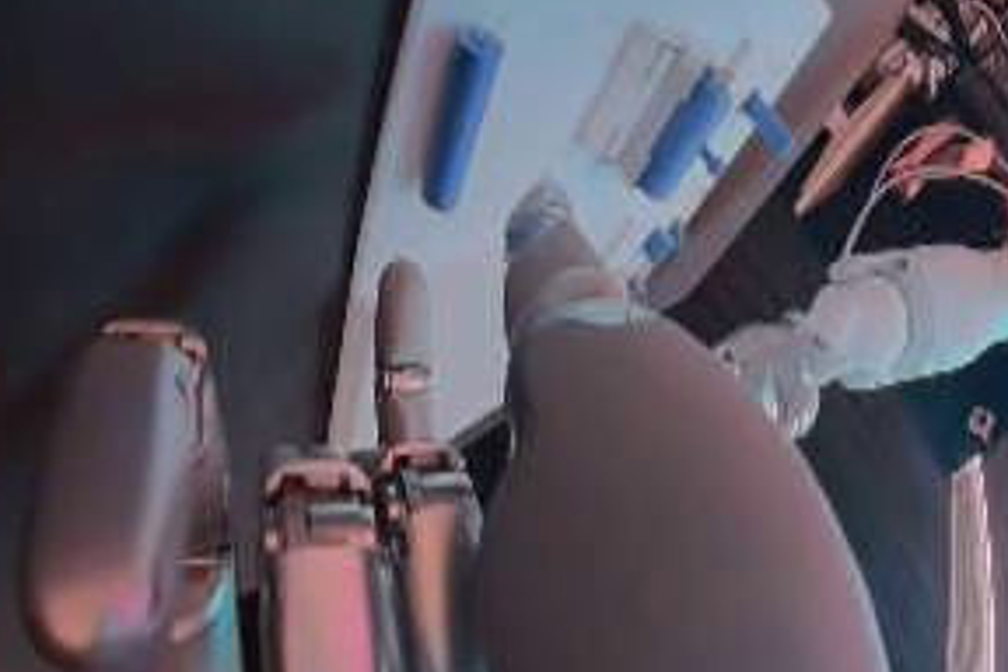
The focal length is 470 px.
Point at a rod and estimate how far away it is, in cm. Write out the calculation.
Location: (467, 113)
Edges: (432, 204), (484, 30)
Span in the image = sqrt((484 - 432)**2 + (204 - 30)**2) = 182 px
Actual span ~ 4.9 cm
Distance from the camera = focal length * actual span / span in the image = 470 * 4.9 / 182 = 12.7 cm
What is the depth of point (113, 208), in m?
0.091
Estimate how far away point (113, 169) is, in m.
0.084
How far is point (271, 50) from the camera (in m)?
0.094
